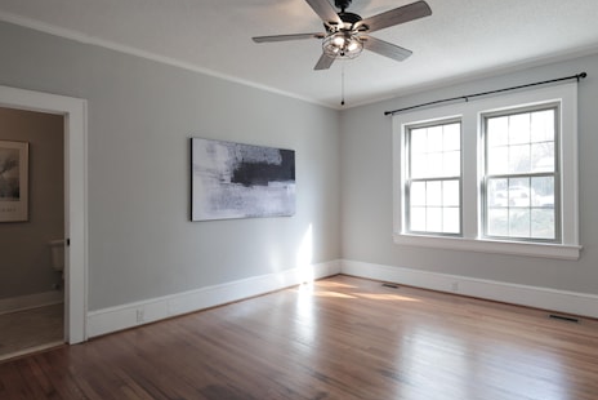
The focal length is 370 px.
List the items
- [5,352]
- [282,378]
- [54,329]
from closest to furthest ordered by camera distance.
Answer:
[282,378], [5,352], [54,329]

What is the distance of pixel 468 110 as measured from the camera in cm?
444

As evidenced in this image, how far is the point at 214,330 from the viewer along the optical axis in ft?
11.8

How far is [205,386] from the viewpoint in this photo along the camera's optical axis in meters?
2.54

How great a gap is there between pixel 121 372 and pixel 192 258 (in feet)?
5.09

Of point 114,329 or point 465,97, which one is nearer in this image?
point 114,329

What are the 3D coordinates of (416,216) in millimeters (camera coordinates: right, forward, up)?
(1699, 5117, -233)

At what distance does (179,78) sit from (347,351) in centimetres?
327

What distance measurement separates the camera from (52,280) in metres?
4.82

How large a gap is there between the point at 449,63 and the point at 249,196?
2.82 meters

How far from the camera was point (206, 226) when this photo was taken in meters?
4.34

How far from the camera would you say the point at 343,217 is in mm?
5991

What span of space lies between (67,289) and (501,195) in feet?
15.1

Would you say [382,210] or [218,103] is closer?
[218,103]

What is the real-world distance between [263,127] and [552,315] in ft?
13.2

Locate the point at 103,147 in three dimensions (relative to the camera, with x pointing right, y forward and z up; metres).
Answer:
(-1.79, 3.60, 0.48)

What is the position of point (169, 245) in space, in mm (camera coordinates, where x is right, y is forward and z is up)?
(-1359, 4036, -492)

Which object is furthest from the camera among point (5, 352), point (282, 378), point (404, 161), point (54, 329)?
point (404, 161)

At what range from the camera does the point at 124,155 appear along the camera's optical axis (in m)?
3.73

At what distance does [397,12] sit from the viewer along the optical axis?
228 centimetres

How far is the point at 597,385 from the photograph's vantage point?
2.26 metres

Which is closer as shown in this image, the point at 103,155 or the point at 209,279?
the point at 103,155

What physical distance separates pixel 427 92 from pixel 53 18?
13.4ft
